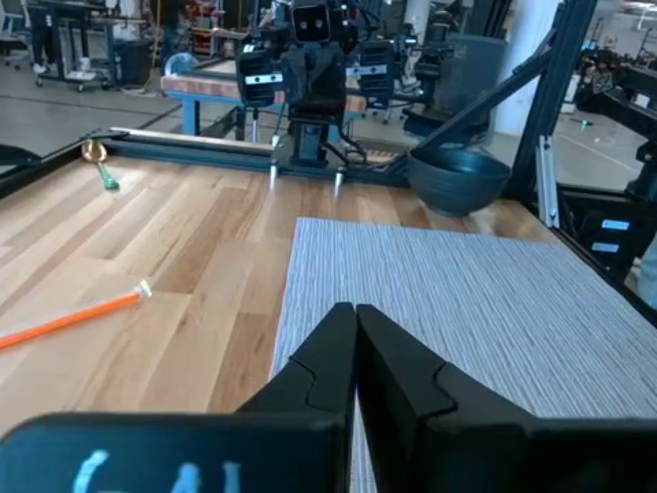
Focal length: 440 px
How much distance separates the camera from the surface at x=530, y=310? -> Maybe 44.3 cm.
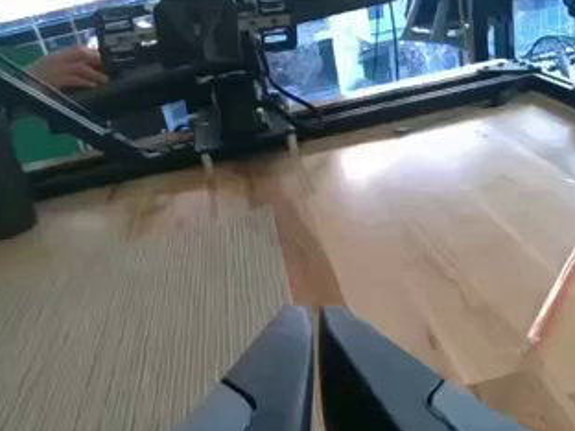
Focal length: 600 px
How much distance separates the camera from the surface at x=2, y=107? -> Maybe 63.2 cm.
